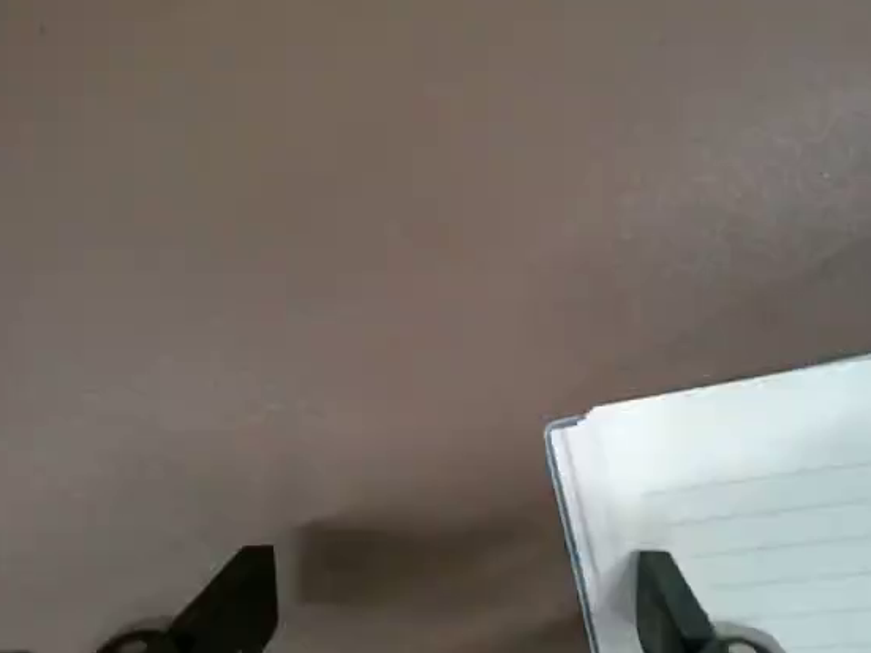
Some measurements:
Distance from the claw tips to the notebook is estimated at 8.6 cm.
